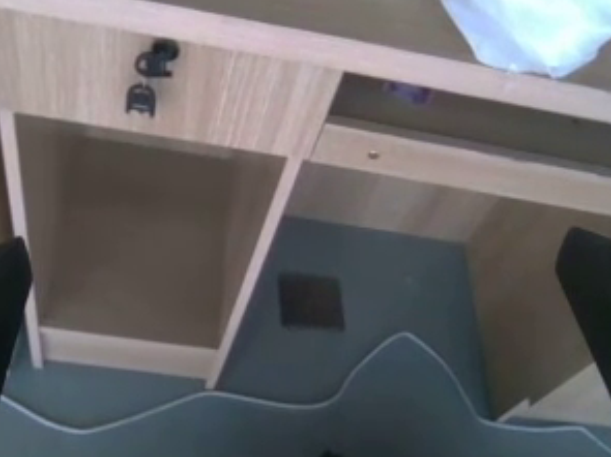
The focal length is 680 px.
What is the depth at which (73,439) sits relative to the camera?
962 mm

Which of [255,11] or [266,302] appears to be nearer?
[255,11]

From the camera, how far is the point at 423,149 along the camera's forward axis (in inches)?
25.78

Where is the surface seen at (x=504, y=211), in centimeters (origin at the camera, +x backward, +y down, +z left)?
(-129.6, -2.5, -35.7)

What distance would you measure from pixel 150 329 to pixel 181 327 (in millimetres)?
46

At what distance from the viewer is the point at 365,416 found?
1.125 metres

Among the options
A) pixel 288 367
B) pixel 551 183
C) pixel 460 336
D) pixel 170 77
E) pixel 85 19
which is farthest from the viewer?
pixel 460 336

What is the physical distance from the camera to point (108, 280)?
1.002 metres

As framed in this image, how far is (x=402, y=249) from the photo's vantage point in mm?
1362

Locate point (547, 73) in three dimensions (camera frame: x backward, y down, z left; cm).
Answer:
(-56.6, -11.9, -18.6)

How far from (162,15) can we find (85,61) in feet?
0.289

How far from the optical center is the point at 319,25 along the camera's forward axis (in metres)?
0.543

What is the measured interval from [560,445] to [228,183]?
733mm

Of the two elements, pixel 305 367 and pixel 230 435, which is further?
pixel 305 367

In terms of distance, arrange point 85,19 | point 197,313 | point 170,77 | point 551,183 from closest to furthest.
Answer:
point 85,19, point 170,77, point 551,183, point 197,313

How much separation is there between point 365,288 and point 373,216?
15.4 centimetres

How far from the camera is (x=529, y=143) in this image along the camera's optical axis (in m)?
0.688

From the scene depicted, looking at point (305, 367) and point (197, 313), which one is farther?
point (305, 367)

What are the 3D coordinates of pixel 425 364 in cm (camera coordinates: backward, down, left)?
(-121.8, 24.6, -20.8)

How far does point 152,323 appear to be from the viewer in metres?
0.980

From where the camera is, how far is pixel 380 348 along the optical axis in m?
1.212

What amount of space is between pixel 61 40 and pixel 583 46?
1.321 feet

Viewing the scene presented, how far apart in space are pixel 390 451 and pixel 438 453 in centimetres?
8.4
